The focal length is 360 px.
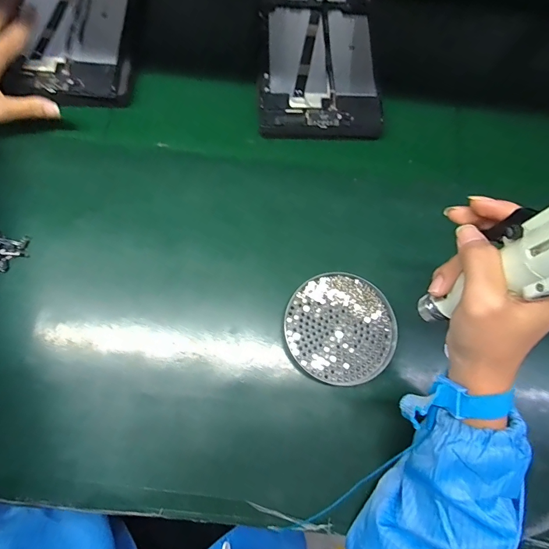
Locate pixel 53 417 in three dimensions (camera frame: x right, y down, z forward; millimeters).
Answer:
(-222, 144, 341)

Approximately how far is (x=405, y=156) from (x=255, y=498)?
0.427 m

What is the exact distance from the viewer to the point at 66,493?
1.077 feet

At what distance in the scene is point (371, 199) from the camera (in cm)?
44.6

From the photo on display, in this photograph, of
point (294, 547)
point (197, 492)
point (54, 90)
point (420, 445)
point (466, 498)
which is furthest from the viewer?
point (294, 547)

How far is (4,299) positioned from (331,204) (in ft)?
1.259

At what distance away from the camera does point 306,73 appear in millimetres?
465

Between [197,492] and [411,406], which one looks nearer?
[411,406]

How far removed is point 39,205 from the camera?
39.9 cm

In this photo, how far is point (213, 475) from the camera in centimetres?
34.8

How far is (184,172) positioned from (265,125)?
114 mm

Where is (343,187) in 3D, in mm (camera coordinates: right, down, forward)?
(82, -104, 449)

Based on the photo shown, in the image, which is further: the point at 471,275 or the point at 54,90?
the point at 54,90

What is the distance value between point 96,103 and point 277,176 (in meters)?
0.245

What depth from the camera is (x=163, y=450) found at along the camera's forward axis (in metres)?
0.348

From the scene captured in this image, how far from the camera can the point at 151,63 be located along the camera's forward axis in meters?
0.469

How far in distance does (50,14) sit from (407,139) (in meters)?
0.482

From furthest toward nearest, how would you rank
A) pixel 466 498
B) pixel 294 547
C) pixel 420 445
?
pixel 294 547
pixel 420 445
pixel 466 498

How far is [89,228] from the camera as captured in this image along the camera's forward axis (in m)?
0.402

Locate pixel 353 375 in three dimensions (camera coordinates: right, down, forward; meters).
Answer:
(0.078, 0.104, 0.371)

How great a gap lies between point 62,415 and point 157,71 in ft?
1.417

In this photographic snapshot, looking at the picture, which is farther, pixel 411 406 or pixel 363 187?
pixel 363 187

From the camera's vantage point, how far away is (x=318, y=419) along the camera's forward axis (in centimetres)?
37.6
